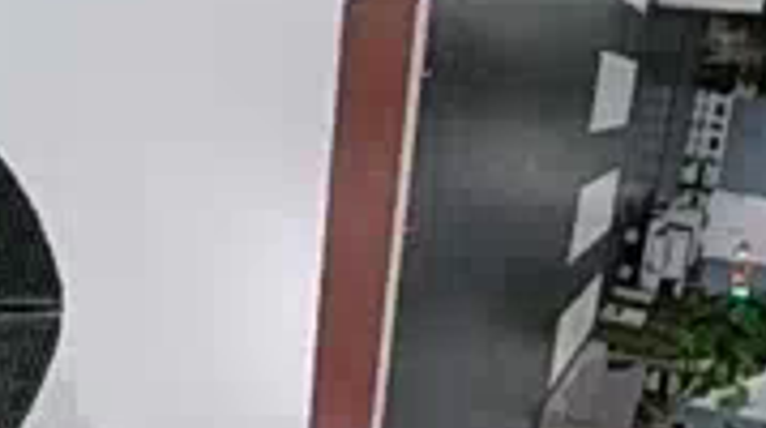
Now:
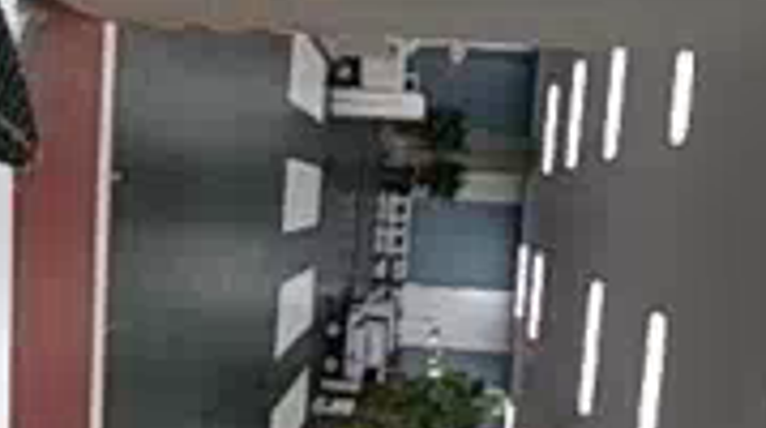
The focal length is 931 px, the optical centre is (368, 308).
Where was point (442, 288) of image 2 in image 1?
[758, 198]
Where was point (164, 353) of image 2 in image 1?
[459, 251]
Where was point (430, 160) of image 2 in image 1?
[760, 57]
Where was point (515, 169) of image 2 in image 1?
out of view
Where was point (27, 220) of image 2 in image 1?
[339, 116]
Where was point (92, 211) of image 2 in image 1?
[401, 108]
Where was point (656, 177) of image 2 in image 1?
out of view
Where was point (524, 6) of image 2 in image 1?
out of view
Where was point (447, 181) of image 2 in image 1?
out of view
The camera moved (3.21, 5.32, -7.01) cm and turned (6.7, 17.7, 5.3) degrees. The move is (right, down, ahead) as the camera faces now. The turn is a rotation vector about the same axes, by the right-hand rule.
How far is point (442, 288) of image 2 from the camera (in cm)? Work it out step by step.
Same point in image 1: (758, 198)
Lens distortion: small
Without the rotation = (758, 198) rotated by (-6.7, -17.7, -5.3) degrees = (442, 292)
Disparity in y = 292 - 288 = 4 px, too small to triangulate
Estimated depth: about 1385.5 cm
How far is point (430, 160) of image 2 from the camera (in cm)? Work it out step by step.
Same point in image 1: (760, 57)
Lens distortion: small
Without the rotation = (760, 57) rotated by (-6.7, -17.7, -5.3) degrees = (429, 166)
Disparity in y = 166 - 160 = 6 px, too small to triangulate
Estimated depth: about 1375.6 cm
